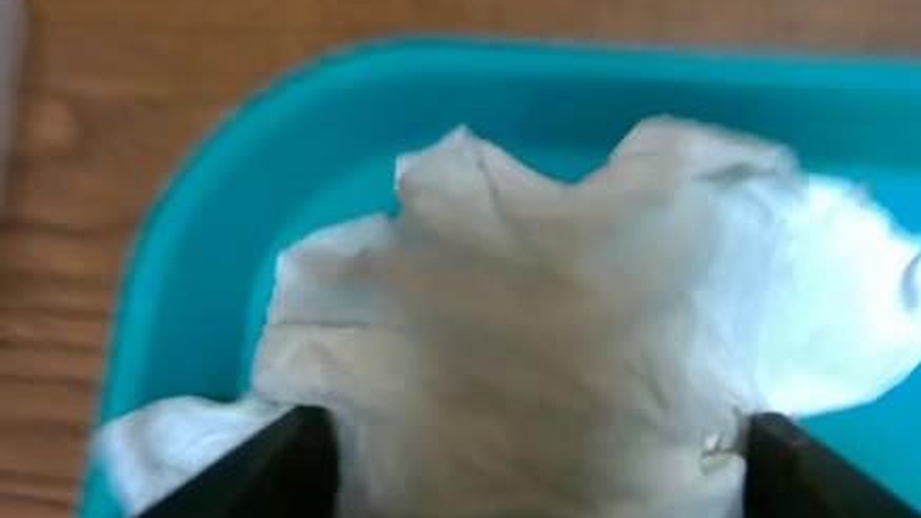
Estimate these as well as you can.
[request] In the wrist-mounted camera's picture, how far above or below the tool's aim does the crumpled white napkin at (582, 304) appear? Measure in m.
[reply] up: 0.018
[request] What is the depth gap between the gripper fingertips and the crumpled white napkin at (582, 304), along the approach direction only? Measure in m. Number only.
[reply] 0.007
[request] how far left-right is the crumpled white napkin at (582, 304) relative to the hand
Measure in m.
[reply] right: 0.007
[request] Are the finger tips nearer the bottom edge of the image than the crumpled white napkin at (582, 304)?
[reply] yes
